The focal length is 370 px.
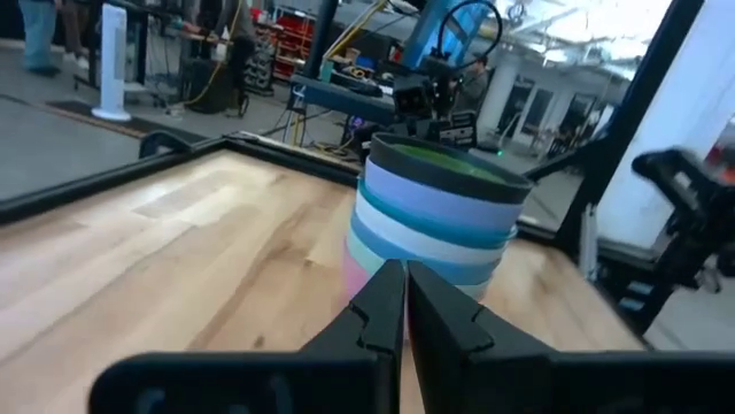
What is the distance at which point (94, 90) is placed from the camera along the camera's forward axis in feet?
10.473

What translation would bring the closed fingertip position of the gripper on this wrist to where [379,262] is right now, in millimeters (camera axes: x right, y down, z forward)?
(-3, 25, 206)

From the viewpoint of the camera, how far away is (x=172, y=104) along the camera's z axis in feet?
11.057

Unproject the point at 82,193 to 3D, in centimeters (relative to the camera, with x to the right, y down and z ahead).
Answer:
(-28.7, -1.7, 36.6)

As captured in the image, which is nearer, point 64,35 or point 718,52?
point 718,52

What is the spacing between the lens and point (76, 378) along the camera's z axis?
0.693 ft

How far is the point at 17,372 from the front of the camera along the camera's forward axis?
207 mm

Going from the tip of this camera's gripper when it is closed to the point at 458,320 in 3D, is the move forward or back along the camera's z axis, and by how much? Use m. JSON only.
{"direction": "back", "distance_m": 0.041}

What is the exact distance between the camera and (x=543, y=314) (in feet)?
1.258

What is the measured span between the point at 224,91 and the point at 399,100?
367.8 cm

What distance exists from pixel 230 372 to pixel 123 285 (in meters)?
0.304

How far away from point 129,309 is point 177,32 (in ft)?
13.099

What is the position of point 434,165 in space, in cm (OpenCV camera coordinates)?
(4.6, -3.3, 27.0)

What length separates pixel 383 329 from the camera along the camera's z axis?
2.58 inches

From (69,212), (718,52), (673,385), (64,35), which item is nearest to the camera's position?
(673,385)

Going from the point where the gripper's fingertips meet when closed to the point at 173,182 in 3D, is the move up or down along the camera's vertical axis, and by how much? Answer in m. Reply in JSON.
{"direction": "up", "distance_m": 0.052}

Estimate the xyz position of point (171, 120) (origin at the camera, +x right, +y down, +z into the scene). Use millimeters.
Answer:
(-1624, -737, 3013)

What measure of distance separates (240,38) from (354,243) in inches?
154.20

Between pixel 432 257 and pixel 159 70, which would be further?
pixel 159 70

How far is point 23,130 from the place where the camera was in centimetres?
224.5

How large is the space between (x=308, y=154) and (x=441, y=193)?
1.236 feet

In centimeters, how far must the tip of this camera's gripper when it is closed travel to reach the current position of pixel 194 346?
20.4

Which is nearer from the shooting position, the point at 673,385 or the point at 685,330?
the point at 673,385

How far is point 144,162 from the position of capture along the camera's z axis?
1.494 ft

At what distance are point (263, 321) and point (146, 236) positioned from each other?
0.484ft

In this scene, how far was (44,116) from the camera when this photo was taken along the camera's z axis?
8.179ft

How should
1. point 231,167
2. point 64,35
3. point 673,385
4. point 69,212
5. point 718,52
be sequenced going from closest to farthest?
1. point 673,385
2. point 69,212
3. point 231,167
4. point 718,52
5. point 64,35
